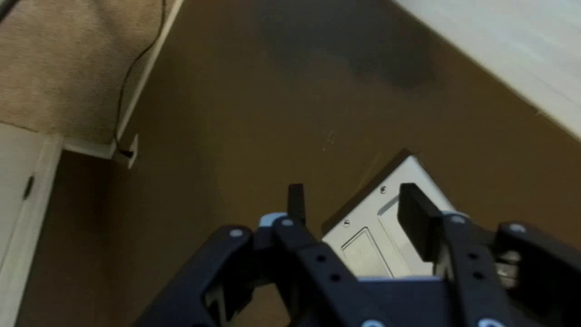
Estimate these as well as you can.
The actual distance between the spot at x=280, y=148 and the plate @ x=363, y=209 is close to 16 centimetres.
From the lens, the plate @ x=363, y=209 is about 28 centimetres away.
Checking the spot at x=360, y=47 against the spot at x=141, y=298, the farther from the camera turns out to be the spot at x=141, y=298.
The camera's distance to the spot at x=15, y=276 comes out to 103 centimetres.
